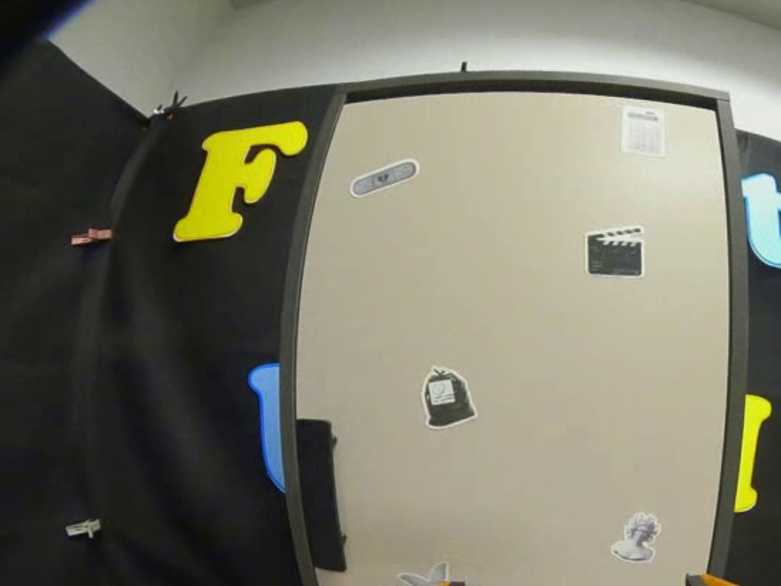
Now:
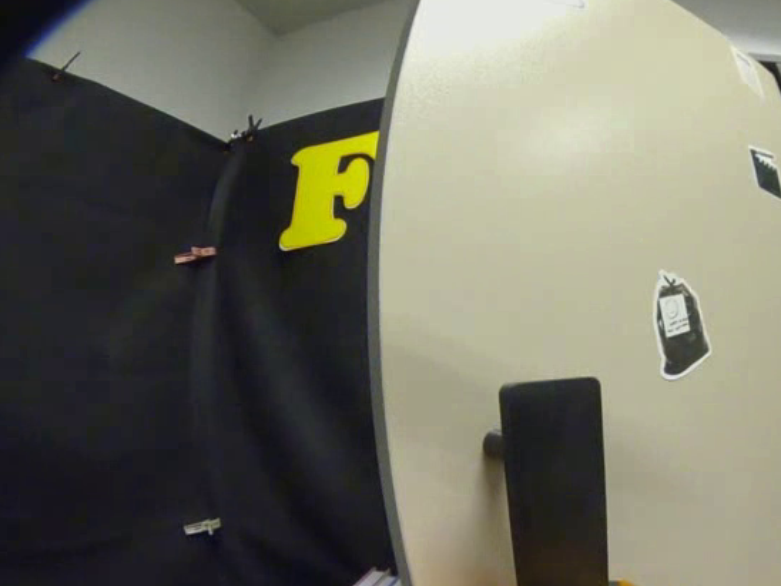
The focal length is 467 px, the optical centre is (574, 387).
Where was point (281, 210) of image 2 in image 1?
[182, 197]
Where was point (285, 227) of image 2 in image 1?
[182, 216]
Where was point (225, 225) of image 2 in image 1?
[126, 207]
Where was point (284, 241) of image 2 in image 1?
[178, 231]
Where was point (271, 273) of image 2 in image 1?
[161, 263]
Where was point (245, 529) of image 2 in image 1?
[124, 534]
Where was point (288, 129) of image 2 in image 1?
[209, 109]
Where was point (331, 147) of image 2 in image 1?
[244, 134]
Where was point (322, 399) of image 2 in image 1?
[201, 404]
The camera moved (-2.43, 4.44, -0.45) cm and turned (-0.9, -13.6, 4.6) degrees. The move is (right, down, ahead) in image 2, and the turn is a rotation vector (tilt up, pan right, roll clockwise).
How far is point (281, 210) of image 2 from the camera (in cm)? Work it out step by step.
Same point in image 1: (182, 197)
Lens distortion: too large to triangulate
Estimated depth ≈ 81.0 cm
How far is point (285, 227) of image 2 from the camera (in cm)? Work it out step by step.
Same point in image 1: (182, 216)
Lens distortion: too large to triangulate
Estimated depth ≈ 81.1 cm
